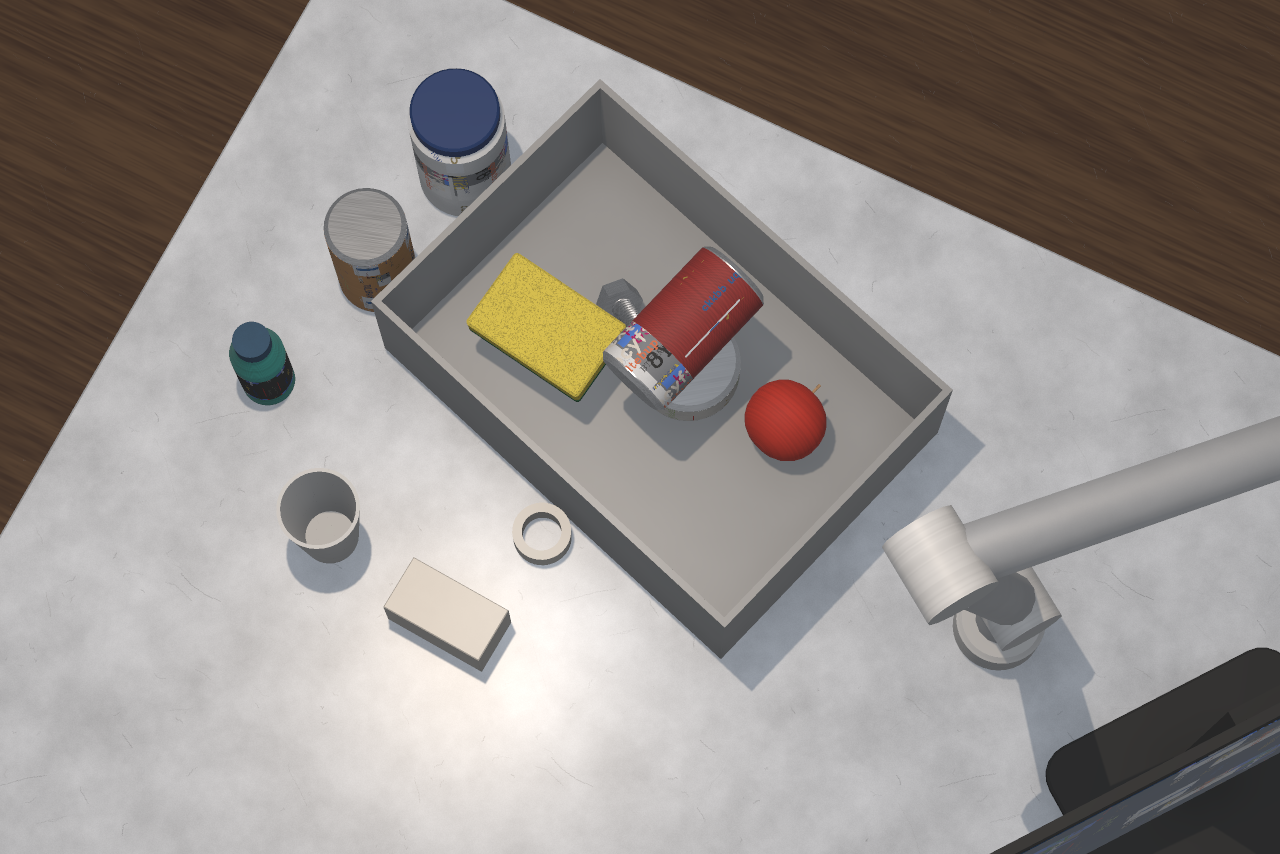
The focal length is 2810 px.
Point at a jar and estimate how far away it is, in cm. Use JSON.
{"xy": [457, 137], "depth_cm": 221.8}
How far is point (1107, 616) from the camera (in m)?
2.257
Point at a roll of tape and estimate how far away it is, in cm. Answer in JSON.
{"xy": [542, 513], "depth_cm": 226.8}
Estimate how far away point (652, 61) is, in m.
3.162
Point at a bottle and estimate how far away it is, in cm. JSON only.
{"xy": [261, 364], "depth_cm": 222.6}
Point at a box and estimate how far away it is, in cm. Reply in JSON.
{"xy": [447, 614], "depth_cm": 221.2}
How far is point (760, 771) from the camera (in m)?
2.223
